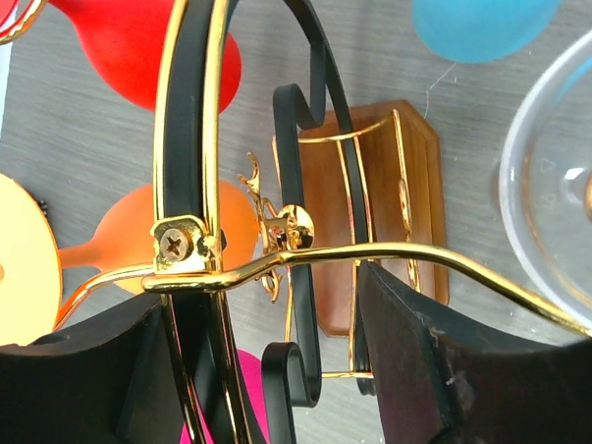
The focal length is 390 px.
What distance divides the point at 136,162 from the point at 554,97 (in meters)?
0.42

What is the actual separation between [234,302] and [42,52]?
40.8cm

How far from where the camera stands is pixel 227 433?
10.3 cm

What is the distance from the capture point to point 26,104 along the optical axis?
50.5 cm

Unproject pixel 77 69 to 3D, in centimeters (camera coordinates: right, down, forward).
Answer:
(-27.3, -19.0, 47.1)

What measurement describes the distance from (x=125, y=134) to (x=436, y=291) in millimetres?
383

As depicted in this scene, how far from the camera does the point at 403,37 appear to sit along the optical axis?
34.1 centimetres

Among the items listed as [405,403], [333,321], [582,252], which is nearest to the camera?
[405,403]

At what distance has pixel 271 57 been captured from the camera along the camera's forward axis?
0.38 meters

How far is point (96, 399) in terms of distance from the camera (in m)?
0.06

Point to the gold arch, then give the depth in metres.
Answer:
(190, 130), 0.107 metres

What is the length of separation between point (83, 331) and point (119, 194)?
0.43 metres

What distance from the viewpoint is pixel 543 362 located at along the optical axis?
0.148 feet

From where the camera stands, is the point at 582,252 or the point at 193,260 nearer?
the point at 193,260

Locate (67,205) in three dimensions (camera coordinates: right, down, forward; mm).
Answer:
(-300, -21, 495)

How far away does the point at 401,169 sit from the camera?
346mm

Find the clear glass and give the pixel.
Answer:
(559,179)

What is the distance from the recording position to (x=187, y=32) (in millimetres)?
110

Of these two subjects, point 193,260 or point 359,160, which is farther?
point 359,160
